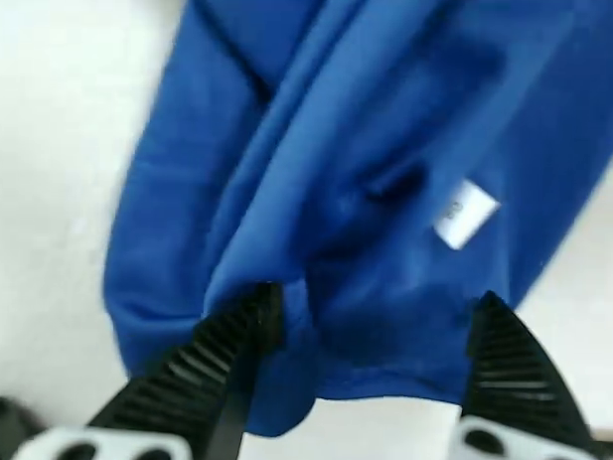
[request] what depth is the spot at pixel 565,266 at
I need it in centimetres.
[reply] Looks like 15.6 cm.
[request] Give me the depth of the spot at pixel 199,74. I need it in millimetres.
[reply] About 125 mm from the camera.
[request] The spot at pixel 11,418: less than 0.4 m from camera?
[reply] yes
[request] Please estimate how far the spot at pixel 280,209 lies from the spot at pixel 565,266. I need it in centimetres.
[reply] Somewhere around 10.4 cm.
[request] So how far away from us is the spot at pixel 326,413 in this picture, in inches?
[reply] 7.3 in from the camera.
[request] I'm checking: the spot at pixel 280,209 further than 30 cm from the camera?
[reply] no
